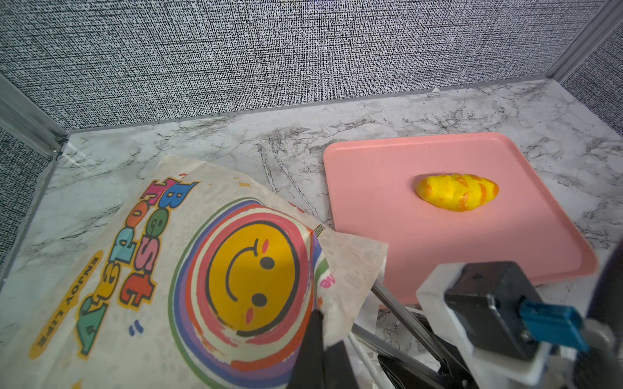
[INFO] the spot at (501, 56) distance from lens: 0.524 m.
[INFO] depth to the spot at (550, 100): 0.539 m.
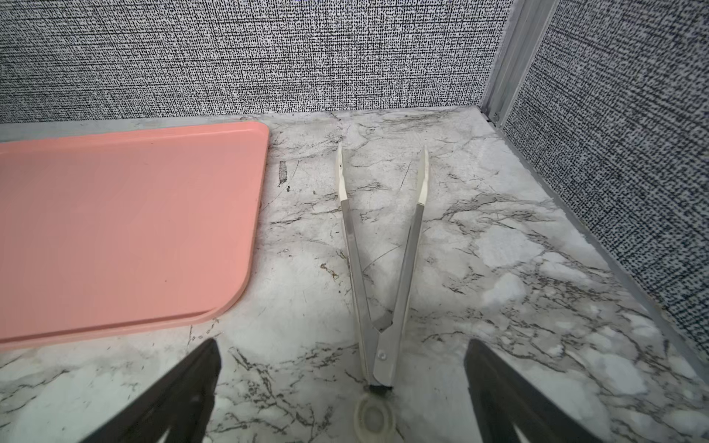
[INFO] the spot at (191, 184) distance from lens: 0.278 m.
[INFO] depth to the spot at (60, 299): 0.190 m.
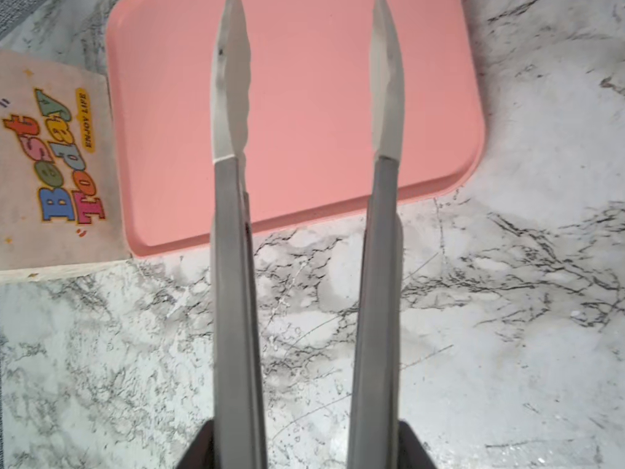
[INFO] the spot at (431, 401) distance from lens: 0.274 m.
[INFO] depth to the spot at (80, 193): 0.435 m.
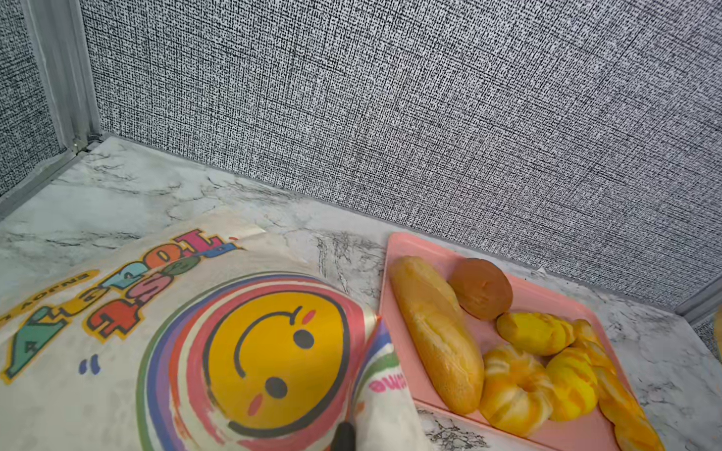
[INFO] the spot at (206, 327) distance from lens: 0.119 m.
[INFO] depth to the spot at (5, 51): 0.386 m.
